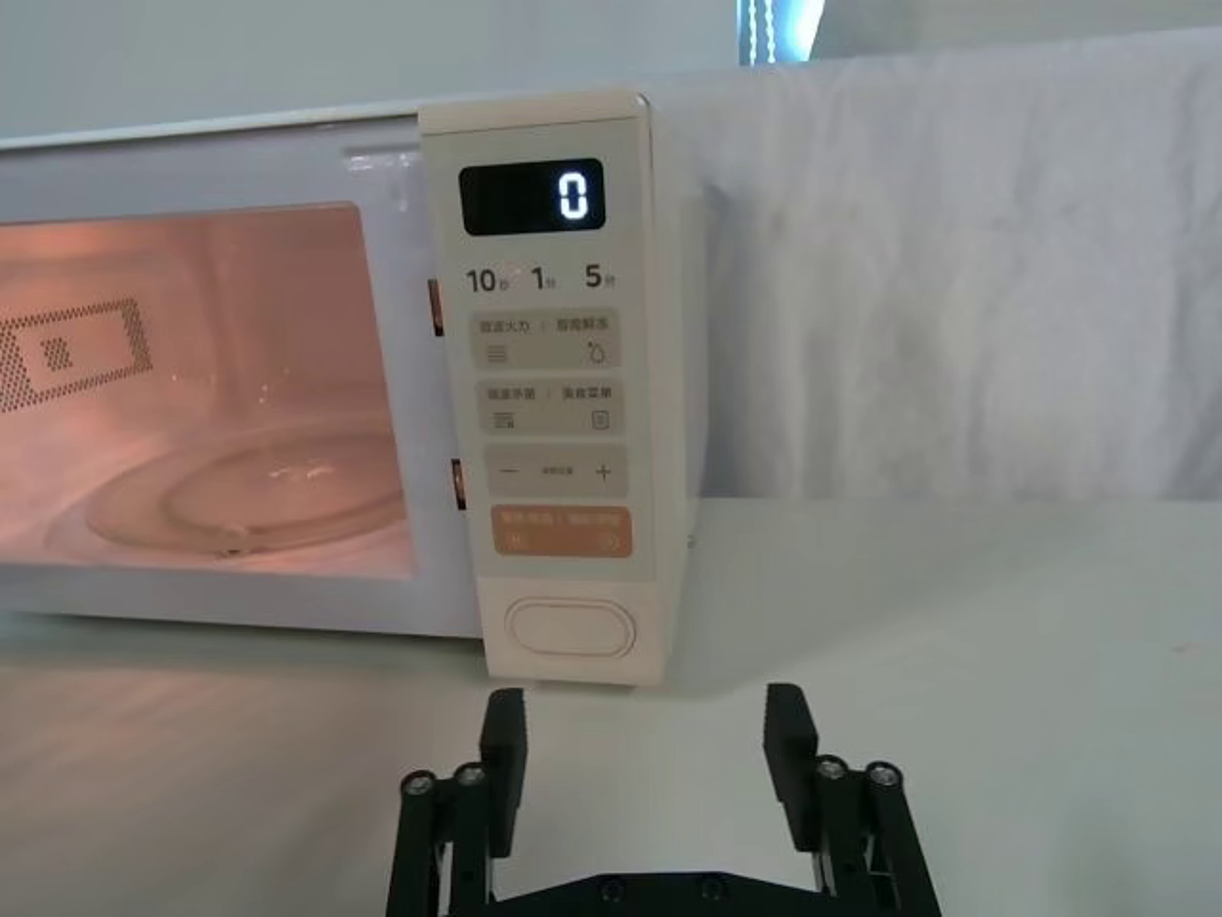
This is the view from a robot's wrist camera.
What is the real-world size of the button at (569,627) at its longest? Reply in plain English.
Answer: The estimate for the length of the button at (569,627) is 57 millimetres.
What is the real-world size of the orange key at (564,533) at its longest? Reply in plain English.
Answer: The estimate for the length of the orange key at (564,533) is 58 millimetres.
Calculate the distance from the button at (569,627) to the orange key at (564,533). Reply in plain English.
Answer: The orange key at (564,533) lies at a distance from the button at (569,627) of about 45 millimetres.
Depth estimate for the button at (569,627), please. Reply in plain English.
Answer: The camera's distance to the button at (569,627) comes out to 324 millimetres.
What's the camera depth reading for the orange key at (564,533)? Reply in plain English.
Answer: The distance from the camera to the orange key at (564,533) is 308 millimetres.
